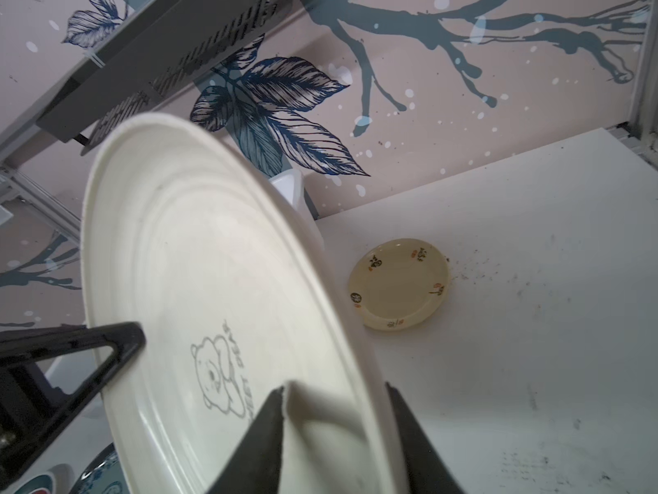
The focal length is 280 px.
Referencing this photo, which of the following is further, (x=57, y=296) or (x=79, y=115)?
(x=57, y=296)

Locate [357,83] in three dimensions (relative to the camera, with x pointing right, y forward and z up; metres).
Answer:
(0.048, 0.459, 0.256)

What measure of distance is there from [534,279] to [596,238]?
88mm

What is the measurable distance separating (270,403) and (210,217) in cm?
6.3

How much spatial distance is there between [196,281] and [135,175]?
0.05 metres

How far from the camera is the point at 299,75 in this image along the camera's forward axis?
0.47 meters

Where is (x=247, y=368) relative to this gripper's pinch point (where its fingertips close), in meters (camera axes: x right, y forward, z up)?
(-0.032, 0.013, 0.005)

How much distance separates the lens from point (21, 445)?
143mm

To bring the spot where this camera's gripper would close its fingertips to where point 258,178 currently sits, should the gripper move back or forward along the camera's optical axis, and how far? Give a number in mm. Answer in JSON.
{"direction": "back", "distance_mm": 32}

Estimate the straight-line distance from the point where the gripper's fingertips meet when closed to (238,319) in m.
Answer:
0.04

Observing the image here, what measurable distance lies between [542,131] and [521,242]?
0.23m

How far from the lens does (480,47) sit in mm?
400

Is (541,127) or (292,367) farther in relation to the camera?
(541,127)

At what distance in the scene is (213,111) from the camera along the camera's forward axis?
52.6cm

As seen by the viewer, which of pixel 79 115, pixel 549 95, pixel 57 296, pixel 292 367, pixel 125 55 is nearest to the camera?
pixel 292 367

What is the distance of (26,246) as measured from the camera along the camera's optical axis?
680 mm

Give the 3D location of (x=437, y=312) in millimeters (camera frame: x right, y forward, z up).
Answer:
(141, 359, -79)

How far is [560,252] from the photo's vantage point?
334 mm

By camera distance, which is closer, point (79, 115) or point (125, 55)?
point (125, 55)

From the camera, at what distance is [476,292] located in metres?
0.35

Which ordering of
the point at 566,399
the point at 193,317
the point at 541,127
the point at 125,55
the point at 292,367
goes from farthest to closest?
the point at 541,127 > the point at 125,55 > the point at 566,399 > the point at 193,317 > the point at 292,367

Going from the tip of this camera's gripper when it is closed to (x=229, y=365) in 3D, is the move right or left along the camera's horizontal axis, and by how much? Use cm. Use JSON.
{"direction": "left", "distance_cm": 4.2}

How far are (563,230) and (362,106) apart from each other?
0.35 meters

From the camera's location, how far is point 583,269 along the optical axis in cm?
30.9

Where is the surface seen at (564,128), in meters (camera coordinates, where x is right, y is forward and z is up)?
(0.391, 0.450, 0.184)

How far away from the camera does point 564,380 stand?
25.7cm

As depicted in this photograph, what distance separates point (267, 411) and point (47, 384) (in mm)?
178
